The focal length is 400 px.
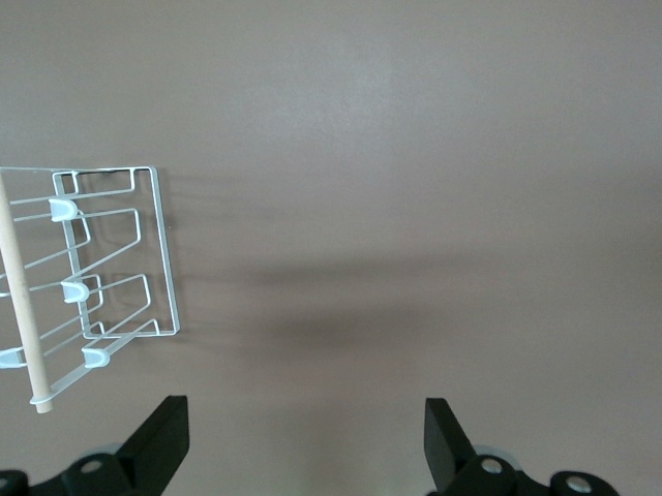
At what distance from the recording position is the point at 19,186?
52.8cm

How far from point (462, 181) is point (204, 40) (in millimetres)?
361

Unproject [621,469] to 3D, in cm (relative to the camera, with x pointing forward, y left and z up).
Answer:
(57.6, -41.5, -31.4)

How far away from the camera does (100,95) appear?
1.644 feet

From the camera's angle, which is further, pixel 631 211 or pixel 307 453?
pixel 307 453

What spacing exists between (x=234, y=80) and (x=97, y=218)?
259 mm

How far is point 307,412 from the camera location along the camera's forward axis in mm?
579

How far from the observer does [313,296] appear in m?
0.543

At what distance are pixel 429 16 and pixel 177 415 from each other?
0.497 meters

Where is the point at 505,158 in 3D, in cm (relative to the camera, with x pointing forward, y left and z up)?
(49.5, -21.2, 11.7)

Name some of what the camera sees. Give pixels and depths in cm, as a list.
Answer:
- rack [104,269]: 54.7 cm

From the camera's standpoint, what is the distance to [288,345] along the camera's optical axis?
1.834ft

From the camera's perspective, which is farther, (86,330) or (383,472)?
(383,472)

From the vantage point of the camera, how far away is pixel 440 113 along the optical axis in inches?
19.20

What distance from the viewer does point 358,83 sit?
0.485 metres

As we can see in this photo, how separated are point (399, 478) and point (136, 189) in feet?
1.829

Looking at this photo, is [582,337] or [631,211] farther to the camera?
[582,337]

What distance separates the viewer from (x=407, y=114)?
1.606 feet
